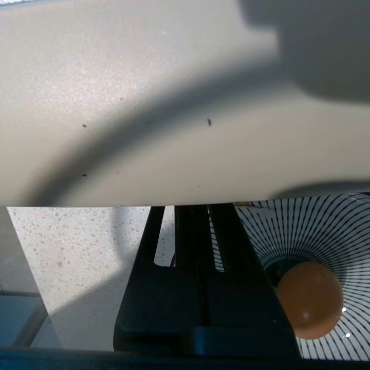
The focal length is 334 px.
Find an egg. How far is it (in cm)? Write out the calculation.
Location: (308, 301)
Opposite edges: (297, 265), (328, 332)
Apparent size = sqrt((328 - 297)^2 + (332 - 265)^2) = 74 px
True size: about 4.4 cm
Depth = focal length * true size / apparent size = 334 * 4.4 / 74 = 19.9 cm
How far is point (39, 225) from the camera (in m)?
0.288
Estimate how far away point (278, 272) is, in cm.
23.1
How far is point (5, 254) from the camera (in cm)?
164.3
